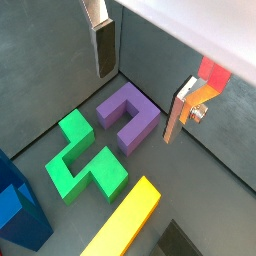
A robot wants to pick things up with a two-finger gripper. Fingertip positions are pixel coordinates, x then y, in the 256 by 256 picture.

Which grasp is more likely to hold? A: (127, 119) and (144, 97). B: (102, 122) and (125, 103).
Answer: A

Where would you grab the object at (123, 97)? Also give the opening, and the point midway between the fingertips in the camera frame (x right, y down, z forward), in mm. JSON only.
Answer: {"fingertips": [[125, 119], [161, 135]], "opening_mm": 83, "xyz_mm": [40, -3, 344]}

